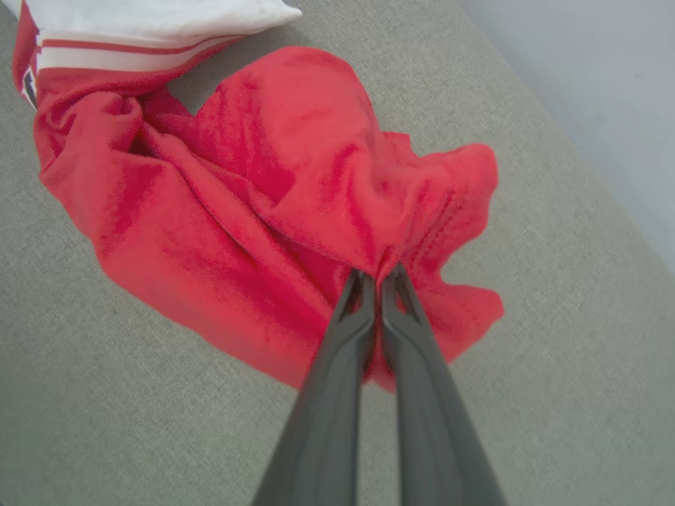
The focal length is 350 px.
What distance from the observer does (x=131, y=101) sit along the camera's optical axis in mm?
200

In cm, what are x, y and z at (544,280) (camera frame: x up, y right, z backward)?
(-2.2, 16.8, -26.1)

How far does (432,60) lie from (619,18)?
0.239 metres

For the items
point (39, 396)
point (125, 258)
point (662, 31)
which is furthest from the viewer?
point (662, 31)

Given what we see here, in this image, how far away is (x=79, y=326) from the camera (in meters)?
0.228

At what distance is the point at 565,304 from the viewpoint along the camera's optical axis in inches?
10.24

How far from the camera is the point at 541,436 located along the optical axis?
0.796 feet

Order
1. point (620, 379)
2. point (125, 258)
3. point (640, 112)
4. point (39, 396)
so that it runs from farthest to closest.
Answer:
point (640, 112)
point (620, 379)
point (39, 396)
point (125, 258)

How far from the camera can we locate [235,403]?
227mm

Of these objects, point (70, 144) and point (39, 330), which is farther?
point (39, 330)

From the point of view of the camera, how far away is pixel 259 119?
0.584ft

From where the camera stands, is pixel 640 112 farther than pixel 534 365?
Yes

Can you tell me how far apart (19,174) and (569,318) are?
1.350 ft

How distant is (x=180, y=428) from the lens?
0.225 meters

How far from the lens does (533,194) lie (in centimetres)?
27.4

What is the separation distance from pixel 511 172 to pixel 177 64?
10.13 inches

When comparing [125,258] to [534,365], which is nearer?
[125,258]

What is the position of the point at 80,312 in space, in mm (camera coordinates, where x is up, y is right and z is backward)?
(-38, -162, -229)

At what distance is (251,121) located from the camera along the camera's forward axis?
0.186m

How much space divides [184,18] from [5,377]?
248mm

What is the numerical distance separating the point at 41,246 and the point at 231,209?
155 millimetres

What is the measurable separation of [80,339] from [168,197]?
0.413 ft

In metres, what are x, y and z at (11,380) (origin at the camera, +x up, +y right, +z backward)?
(-0.081, -0.205, -0.227)
